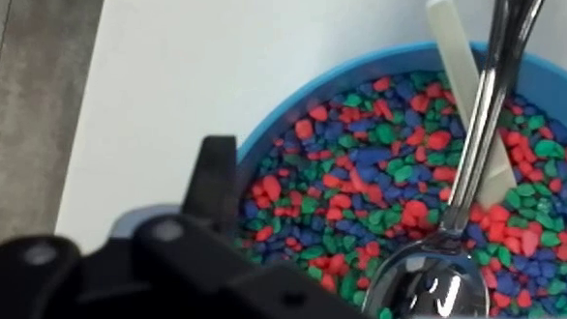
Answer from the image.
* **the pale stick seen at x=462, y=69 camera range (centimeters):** 24
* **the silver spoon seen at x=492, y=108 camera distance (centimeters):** 24
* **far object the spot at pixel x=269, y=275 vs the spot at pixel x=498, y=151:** spot at pixel x=498, y=151
